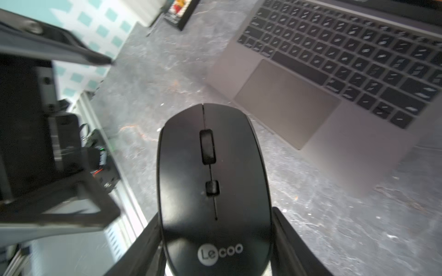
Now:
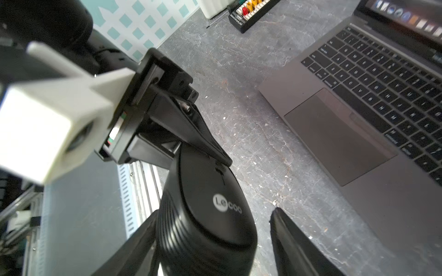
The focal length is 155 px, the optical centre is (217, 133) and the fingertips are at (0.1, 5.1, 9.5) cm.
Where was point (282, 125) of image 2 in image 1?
[236, 108]
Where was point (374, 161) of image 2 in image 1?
[322, 115]
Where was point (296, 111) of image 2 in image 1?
[244, 91]
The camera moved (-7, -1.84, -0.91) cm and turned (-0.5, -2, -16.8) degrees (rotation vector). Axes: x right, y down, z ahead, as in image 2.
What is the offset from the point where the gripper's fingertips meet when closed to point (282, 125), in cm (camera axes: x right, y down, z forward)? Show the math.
Same point in image 1: (236, 108)
Lens distortion: small
With the camera's turn undone = (236, 108) rotated by (0.5, 2, 16.8) degrees = (248, 114)
Disparity in x = 248 - 282 = -34 px
Pixels from centre = 248 - 217 = 31 px
Depth = (focal length · move right - pixels from centre · move ahead) / disparity = (155 · (-7) - 31 · (-0.91)) / (-34) = (-1085 - (-28.21)) / (-34) = -1056.79 / (-34) = 31.1 cm
Right of the camera ≈ 13.2 cm
Down from the camera ≈ -1.7 cm
Offset = (right, down, depth) - fingertips = (13.2, -1.7, 31.1) - (0.1, 5.1, 9.5) = (13.1, -6.8, 21.6) cm
Is that point where the fingertips would close? no
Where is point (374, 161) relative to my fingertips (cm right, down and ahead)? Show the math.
Same point in image 1: (322, 115)
Lens distortion: small
With the camera's turn undone = (322, 115) rotated by (0.5, 2, 16.8) degrees = (331, 146)
Disparity in x = 331 - 374 = -43 px
Pixels from centre = 331 - 217 = 114 px
Depth = (focal length · move right - pixels from centre · move ahead) / disparity = (155 · (-7) - 114 · (-0.91)) / (-43) = (-1085 - (-103.74)) / (-43) = -981.26 / (-43) = 22.8 cm
Right of the camera ≈ 23.2 cm
Down from the camera ≈ 3.8 cm
Offset = (right, down, depth) - fingertips = (23.2, 3.8, 22.8) - (0.1, 5.1, 9.5) = (23.1, -1.3, 13.3) cm
Is that point where the fingertips would close? no
